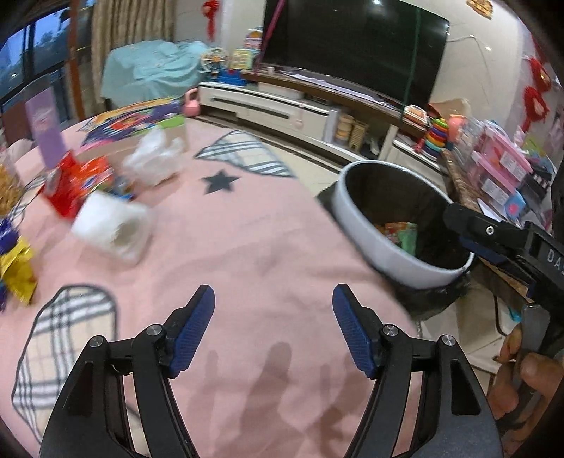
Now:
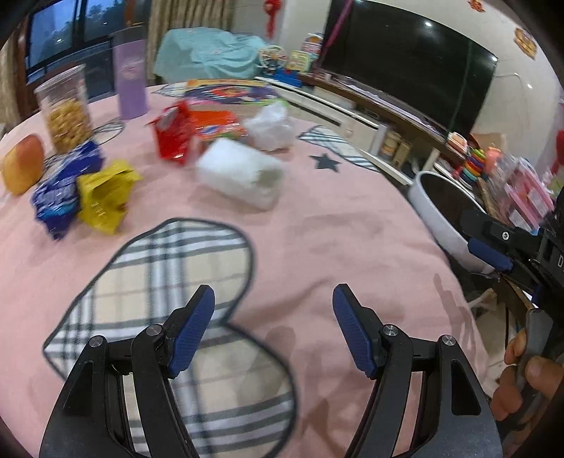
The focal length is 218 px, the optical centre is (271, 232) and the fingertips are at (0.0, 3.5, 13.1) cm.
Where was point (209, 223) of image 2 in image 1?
[88, 288]
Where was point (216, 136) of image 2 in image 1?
[93, 190]
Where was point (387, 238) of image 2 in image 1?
[285, 272]
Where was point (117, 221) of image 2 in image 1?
[30, 293]
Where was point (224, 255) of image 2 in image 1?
[95, 322]
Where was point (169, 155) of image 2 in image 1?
[67, 214]
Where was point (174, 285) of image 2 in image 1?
[67, 352]
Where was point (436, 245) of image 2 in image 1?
[363, 267]
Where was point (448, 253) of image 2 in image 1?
[383, 273]
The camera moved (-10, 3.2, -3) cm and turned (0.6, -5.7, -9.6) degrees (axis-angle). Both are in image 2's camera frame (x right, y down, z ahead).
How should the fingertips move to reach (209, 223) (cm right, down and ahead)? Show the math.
In image 1: (88, 288)
Lens distortion: too large to triangulate
Depth: about 18.2 cm
Right of the camera = (x - centre x) * depth / focal length = (209 - 271) * 18.2 / 218 = -5.2 cm
Down from the camera = (y - centre y) * depth / focal length = (223 - 232) * 18.2 / 218 = -0.8 cm
Offset = (right, down, depth) - fingertips = (-5.2, -0.8, 18.2) - (0.0, 3.5, 13.1) = (-5.2, -4.3, 5.1) cm
Would closing now pinch that exact spot? no
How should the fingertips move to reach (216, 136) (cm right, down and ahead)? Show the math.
In image 1: (93, 190)
Lens distortion: too large to triangulate
Depth: about 21.4 cm
Right of the camera: about -5.9 cm
Down from the camera: about -10.3 cm
Offset = (right, down, depth) - fingertips = (-5.9, -10.3, 21.4) - (0.0, 3.5, 13.1) = (-5.9, -13.8, 8.3) cm
Would closing now pinch that exact spot? no
